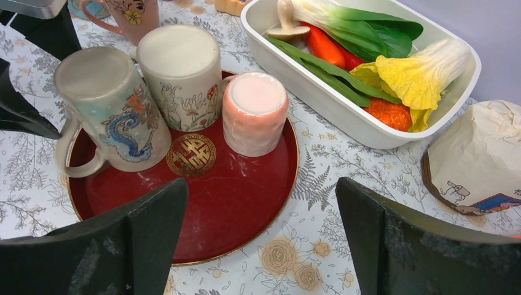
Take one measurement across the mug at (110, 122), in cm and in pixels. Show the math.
Real span ≈ 14.6 cm
Endpoints: (103, 46), (115, 167)
Span in the image = sqrt((115 - 103)^2 + (167 - 46)^2) = 122 px
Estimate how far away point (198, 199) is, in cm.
34.9
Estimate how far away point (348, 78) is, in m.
0.388
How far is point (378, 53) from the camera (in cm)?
43.6
